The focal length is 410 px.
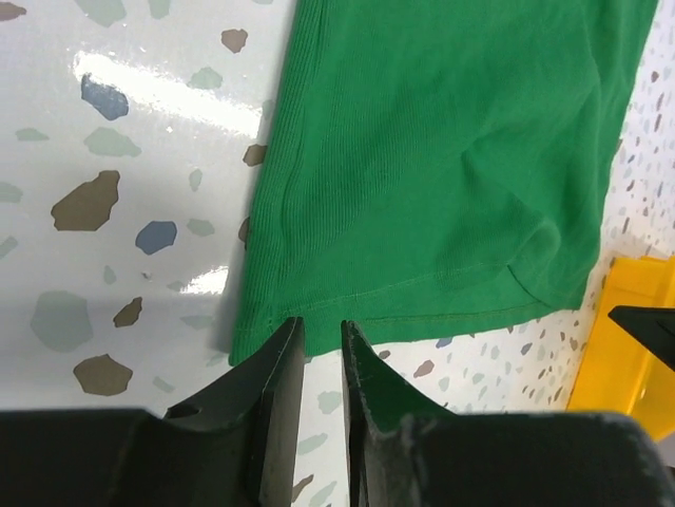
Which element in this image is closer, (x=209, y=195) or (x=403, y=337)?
(x=209, y=195)

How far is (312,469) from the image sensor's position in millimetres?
243

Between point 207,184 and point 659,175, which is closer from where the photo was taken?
point 207,184

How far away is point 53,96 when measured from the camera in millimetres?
128

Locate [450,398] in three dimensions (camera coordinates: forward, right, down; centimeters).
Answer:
(32.3, 8.4, 11.1)

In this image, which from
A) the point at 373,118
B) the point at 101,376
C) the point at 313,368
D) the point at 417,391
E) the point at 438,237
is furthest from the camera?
the point at 438,237

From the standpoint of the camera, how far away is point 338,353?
233 millimetres

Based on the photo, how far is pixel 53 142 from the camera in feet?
0.43

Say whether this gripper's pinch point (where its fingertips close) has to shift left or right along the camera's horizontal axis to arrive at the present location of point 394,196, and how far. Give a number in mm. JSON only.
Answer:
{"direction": "right", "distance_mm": 36}

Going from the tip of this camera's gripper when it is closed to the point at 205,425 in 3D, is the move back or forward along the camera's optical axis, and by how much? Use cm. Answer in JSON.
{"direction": "back", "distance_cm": 8.7}

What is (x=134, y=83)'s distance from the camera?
0.14 meters

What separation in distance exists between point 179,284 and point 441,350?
0.647 feet

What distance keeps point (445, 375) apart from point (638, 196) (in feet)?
1.18

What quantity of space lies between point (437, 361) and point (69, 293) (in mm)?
234

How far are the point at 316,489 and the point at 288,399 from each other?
19.2cm

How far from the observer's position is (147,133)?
0.483 feet

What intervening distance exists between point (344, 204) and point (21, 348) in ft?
0.46

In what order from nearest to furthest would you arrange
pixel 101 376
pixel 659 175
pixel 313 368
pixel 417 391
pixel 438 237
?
pixel 417 391 < pixel 101 376 < pixel 313 368 < pixel 438 237 < pixel 659 175

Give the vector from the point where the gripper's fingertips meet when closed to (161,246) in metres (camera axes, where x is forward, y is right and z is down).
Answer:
(0.012, -0.063, -0.028)

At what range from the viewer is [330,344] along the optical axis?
0.738ft

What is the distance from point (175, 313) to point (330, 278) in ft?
0.25

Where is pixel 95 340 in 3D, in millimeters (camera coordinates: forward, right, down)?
(153, -93, 31)

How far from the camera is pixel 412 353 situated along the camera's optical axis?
27.7cm

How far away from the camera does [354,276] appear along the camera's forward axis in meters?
0.22

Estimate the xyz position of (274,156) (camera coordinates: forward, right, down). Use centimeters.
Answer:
(17.5, -3.0, -4.3)

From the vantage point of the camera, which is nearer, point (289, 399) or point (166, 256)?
point (289, 399)

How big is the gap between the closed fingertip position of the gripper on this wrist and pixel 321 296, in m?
0.06
